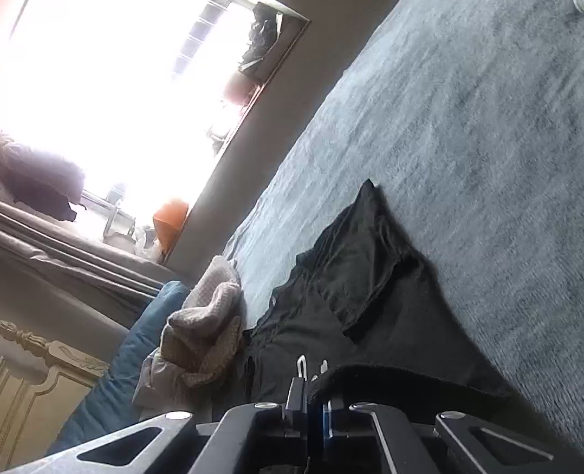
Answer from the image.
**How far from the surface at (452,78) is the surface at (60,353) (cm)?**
177.6 centimeters

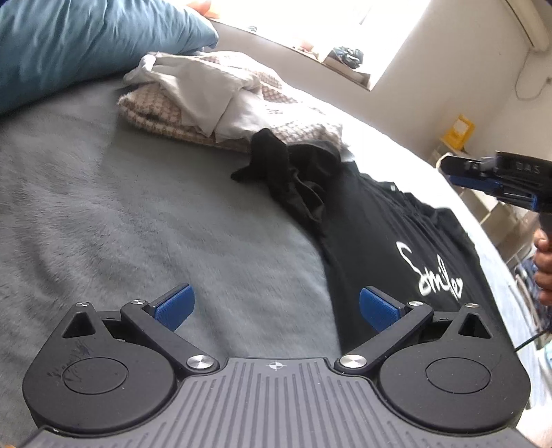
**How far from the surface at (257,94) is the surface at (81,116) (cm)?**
23.9 centimeters

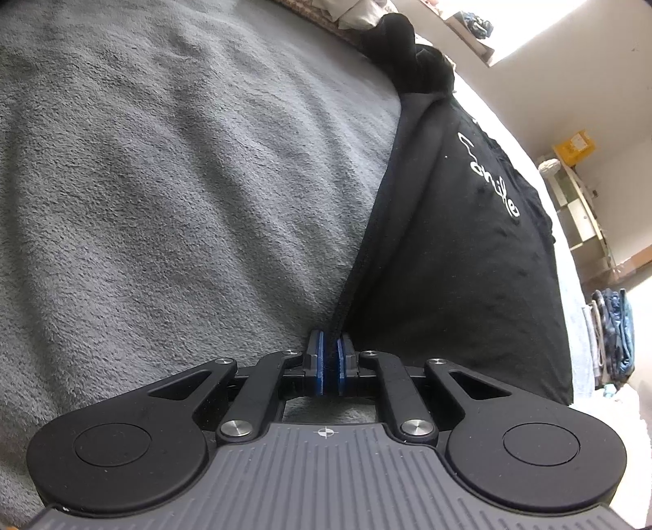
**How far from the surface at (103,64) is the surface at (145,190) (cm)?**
10.8 centimeters

